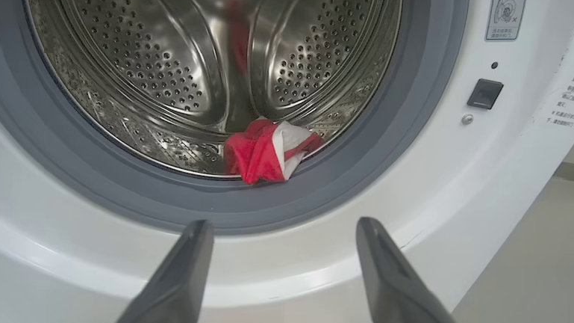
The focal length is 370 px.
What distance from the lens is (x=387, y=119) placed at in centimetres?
30.3

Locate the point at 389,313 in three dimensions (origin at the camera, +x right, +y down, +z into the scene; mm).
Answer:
(22, 33, 75)

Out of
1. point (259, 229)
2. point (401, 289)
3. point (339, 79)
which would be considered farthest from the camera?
point (339, 79)

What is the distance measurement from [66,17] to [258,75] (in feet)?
1.00

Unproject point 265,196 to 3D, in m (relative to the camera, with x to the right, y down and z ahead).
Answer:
(-0.020, 0.035, 0.349)

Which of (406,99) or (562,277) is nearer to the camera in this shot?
(406,99)

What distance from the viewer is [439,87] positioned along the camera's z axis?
0.28 metres

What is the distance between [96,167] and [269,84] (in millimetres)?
371

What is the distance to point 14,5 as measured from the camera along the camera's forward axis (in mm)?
252

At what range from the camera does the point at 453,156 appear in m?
0.32

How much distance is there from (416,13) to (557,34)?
0.10 meters

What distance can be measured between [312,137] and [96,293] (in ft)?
0.86

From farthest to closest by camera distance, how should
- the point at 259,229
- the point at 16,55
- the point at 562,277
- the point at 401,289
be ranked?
1. the point at 562,277
2. the point at 259,229
3. the point at 16,55
4. the point at 401,289

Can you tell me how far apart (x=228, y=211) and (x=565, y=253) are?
1087mm

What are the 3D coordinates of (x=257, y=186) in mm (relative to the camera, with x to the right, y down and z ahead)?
(-28, 27, 366)

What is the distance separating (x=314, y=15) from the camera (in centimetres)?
57.8

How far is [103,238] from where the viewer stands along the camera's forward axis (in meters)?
0.32

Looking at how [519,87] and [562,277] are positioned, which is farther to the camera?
[562,277]

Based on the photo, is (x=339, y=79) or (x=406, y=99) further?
(x=339, y=79)

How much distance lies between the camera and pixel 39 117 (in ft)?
0.86

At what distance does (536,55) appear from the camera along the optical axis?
0.904ft

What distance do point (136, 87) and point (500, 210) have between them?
0.57 metres

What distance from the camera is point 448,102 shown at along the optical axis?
0.966ft
